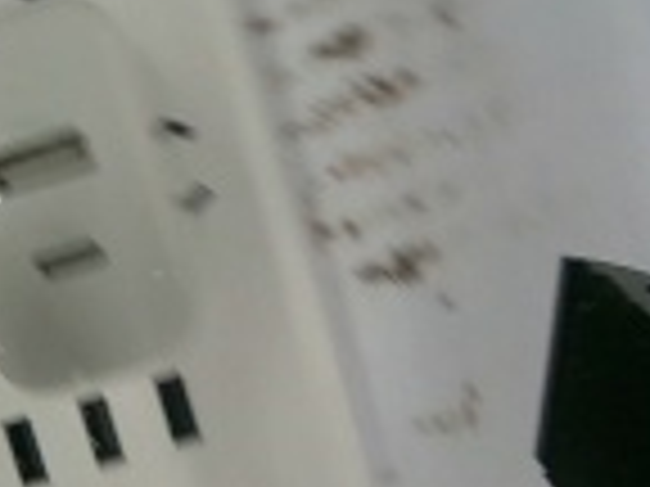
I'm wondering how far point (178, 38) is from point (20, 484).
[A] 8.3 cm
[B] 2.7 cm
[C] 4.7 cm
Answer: [A] 8.3 cm
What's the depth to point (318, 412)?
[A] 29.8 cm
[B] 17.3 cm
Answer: [B] 17.3 cm
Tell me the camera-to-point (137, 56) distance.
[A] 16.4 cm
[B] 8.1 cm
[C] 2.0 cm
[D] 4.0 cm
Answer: [A] 16.4 cm
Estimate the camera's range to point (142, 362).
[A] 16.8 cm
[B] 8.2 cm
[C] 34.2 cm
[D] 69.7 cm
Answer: [A] 16.8 cm
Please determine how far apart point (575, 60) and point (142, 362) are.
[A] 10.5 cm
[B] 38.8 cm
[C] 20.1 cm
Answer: [A] 10.5 cm
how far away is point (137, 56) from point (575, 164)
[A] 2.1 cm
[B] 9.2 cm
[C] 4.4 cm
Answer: [B] 9.2 cm
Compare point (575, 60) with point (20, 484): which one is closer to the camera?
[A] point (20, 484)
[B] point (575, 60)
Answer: [A] point (20, 484)
